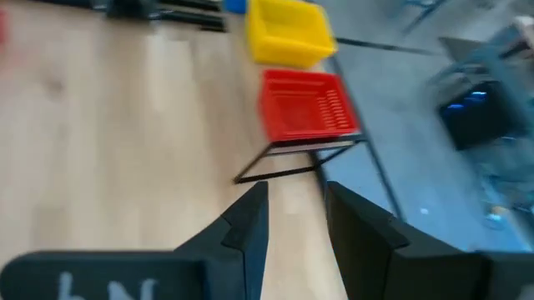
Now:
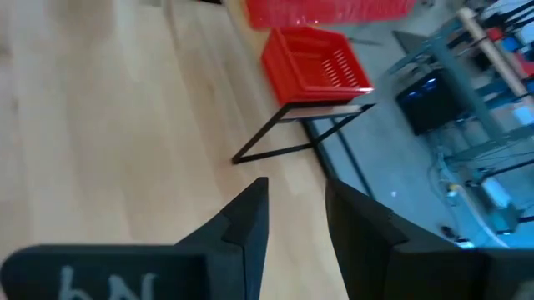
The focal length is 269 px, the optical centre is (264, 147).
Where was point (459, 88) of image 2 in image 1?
[510, 103]
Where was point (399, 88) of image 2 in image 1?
[439, 99]
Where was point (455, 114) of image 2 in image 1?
[505, 130]
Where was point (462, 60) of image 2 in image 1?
[518, 71]
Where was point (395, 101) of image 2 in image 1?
[435, 112]
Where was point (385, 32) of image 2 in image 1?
[432, 38]
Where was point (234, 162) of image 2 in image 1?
[235, 182]
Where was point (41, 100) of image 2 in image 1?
[84, 127]
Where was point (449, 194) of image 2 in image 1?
[491, 217]
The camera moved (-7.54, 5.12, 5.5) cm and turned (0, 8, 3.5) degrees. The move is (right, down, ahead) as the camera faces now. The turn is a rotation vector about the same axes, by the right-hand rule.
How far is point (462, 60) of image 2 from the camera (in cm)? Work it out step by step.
Match in image 1: (518, 71)
Lens distortion: small
Without the rotation = (518, 71) rotated by (0, -8, -3.5) degrees = (451, 67)
Disparity in x = 451 - 462 = -11 px
Pixels from centre = 451 - 264 = 187 px
Depth = (focal length * move right - pixels from centre * move ahead) / disparity = (269 * (-7.54) - 187 * 5.5) / (-11) = (-2028.26 - 1028.5) / (-11) = -3056.76 / (-11) = 277.9 cm
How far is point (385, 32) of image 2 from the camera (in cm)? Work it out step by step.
Match in image 1: (432, 38)
Lens distortion: small
Without the rotation = (432, 38) rotated by (0, -8, -3.5) degrees = (377, 37)
Disparity in x = 377 - 385 = -8 px, too small to triangulate
Depth ≈ 344.3 cm
